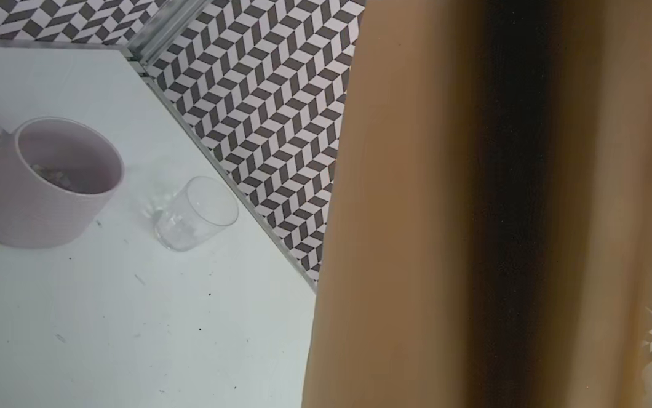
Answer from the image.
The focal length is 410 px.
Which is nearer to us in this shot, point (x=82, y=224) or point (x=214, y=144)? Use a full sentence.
Of point (x=82, y=224) and point (x=214, y=144), the lower depth value goes to point (x=82, y=224).
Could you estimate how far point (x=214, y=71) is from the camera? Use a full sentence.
The camera sees point (x=214, y=71) at a depth of 30.5 inches.
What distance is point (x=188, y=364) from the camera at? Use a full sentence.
The camera is separated from point (x=188, y=364) by 22.1 inches.
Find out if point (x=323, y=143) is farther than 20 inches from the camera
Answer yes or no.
Yes
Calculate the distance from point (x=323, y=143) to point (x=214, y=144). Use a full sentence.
In the real scene, point (x=323, y=143) and point (x=214, y=144) are separated by 8.0 inches, point to point.
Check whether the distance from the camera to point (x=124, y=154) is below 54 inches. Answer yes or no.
Yes
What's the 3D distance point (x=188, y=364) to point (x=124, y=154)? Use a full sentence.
Point (x=188, y=364) and point (x=124, y=154) sit about 10.9 inches from each other.
